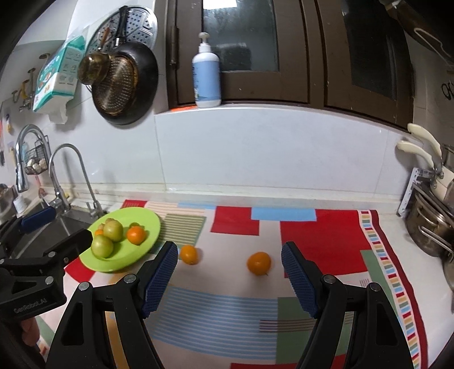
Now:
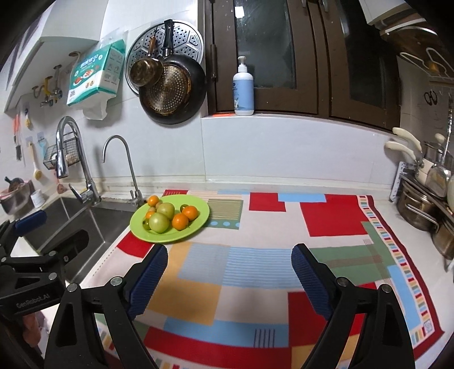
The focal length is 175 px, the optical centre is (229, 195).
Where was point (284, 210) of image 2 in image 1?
[257, 233]
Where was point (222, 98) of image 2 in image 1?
[183, 88]
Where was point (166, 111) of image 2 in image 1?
[115, 110]
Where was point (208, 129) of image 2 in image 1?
[163, 127]
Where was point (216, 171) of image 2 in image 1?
[177, 178]
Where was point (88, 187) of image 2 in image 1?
[57, 195]
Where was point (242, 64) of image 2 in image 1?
[204, 42]
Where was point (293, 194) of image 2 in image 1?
[273, 209]
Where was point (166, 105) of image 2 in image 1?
[115, 103]
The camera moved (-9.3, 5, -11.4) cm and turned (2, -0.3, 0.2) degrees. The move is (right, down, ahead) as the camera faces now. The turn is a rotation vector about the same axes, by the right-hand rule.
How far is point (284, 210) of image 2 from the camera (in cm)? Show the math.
Same point in image 1: (257, 233)
Lens distortion: small
Without the rotation = (257, 233) rotated by (-2, 0.3, -0.2) degrees = (258, 239)
Disparity in y = 239 - 210 = 29 px
Pixels from centre = 239 - 195 = 44 px
Depth = (focal length * move down - pixels from centre * move ahead) / disparity = (175 * 5 - 44 * (-11.4)) / 29 = (875 - (-501.6)) / 29 = 1376.6 / 29 = 47.5 cm
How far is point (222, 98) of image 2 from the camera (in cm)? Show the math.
Same point in image 1: (183, 88)
Lens distortion: too large to triangulate
Depth by eye ≈ 51.0 cm
